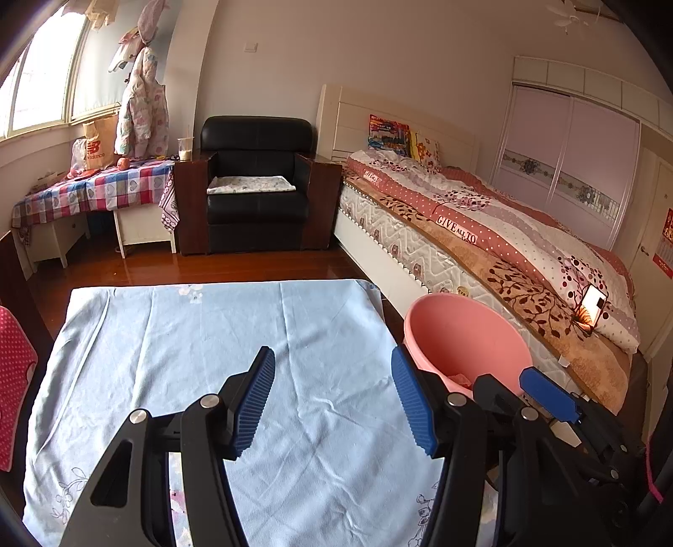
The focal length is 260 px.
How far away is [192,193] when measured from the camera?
3.678ft

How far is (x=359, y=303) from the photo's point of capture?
0.41m

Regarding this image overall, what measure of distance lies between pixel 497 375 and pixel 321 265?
1.19m

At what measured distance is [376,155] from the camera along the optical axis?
1514mm

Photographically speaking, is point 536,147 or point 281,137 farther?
point 536,147

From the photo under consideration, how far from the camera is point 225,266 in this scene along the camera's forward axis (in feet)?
4.29

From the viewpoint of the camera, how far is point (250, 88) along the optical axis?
1.43 metres

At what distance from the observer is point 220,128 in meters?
1.41

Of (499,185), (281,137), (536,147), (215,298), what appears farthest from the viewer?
(499,185)

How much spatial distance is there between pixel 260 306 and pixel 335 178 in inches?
46.19

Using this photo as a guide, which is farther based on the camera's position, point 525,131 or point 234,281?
point 525,131

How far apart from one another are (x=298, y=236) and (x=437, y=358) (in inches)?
46.21

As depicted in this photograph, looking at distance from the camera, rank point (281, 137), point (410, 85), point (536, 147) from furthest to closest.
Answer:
point (536, 147) > point (410, 85) > point (281, 137)

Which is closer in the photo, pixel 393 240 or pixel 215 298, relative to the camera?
pixel 215 298

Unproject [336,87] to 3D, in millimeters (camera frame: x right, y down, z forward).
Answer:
(9, -1502, 1548)

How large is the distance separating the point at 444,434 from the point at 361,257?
1.26m

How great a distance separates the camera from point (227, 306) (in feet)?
1.18

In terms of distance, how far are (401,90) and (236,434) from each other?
2.50 meters

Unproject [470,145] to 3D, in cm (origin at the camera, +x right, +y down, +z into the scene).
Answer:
(143.1, -149.0, 218.7)

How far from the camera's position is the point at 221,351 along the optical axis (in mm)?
296

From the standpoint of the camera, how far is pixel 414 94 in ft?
5.87

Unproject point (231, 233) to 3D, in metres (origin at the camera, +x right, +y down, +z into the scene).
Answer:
(-0.564, -0.285, 1.311)

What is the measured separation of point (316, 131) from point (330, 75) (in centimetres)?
51.7
